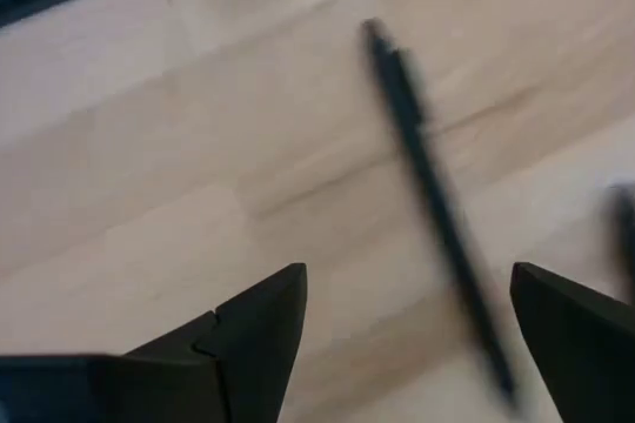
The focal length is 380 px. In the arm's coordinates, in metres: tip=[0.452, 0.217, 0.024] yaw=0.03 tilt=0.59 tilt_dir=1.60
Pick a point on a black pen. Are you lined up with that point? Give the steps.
Black pen: pixel (390, 74)
Where the gripper would land: (400, 282)
Error right in the picture ≈ -0.003 m
Error up in the picture ≈ 0.078 m
Picture right, in the arm's axes = (cos(yaw), sin(yaw)) = (cos(0.03), sin(0.03)) = (1.000, 0.030)
Picture up, in the arm's axes = (-sin(yaw), cos(yaw)) = (-0.030, 1.000)
Move = error right * picture right + error up * picture up = -0.003 * (1.000, 0.030) + 0.078 * (-0.030, 1.000) = (-0.005, 0.078) m
New position = tip + move = (0.452, 0.217) + (-0.005, 0.078) = (0.447, 0.295) m
Length of the move = sqrt((-0.005)^2 + 0.078^2) = 0.078 m
Lined up (within 0.02 m)? 0.078 >= 0.02, so no
